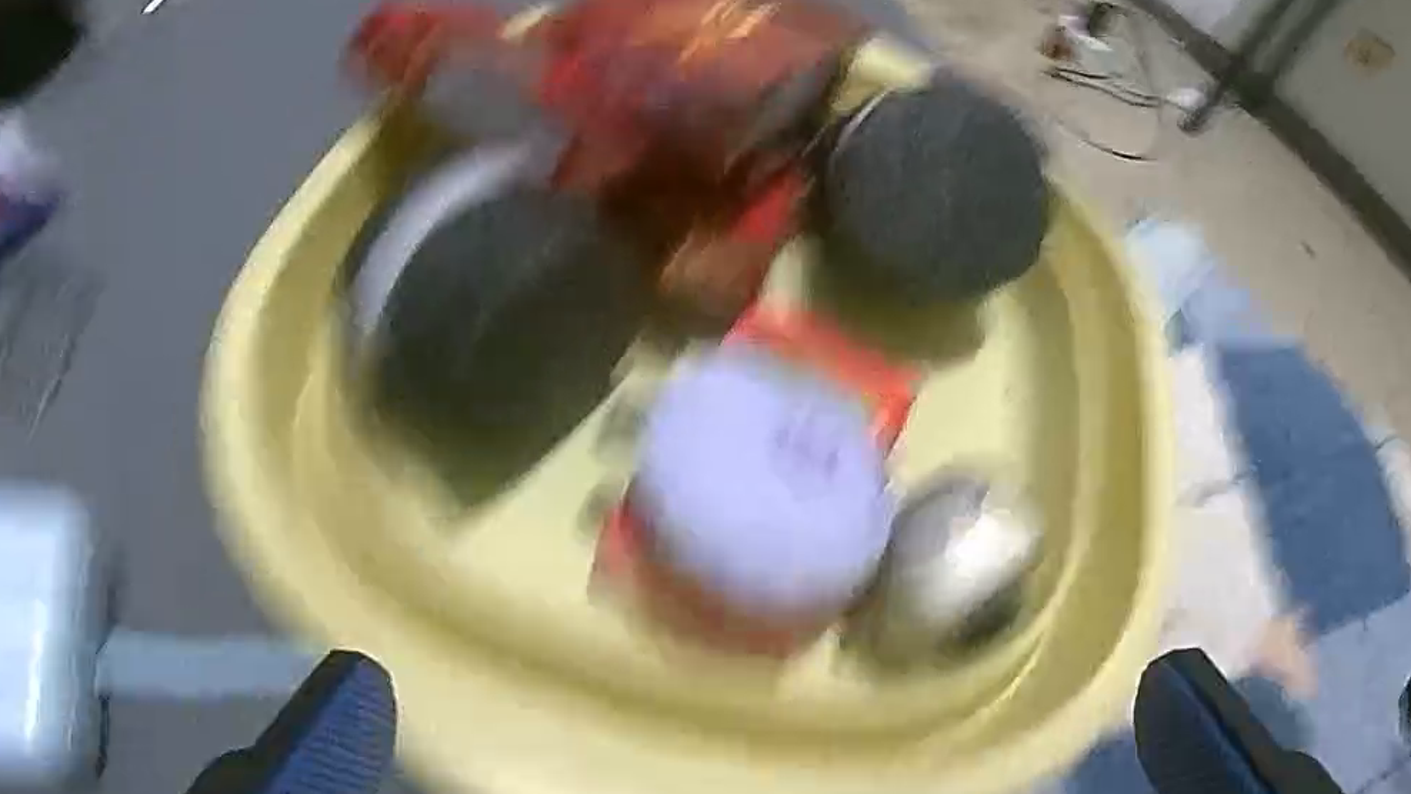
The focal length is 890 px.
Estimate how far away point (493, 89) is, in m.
0.20
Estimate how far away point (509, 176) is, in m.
0.19
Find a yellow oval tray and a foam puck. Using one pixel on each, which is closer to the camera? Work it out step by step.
Yellow oval tray: pixel (591, 739), depth: about 15.7 cm
Foam puck: pixel (931, 197), depth: about 24.3 cm
Comparison: 15.7 < 24.3
Closer to the camera: yellow oval tray
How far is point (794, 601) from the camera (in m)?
0.18
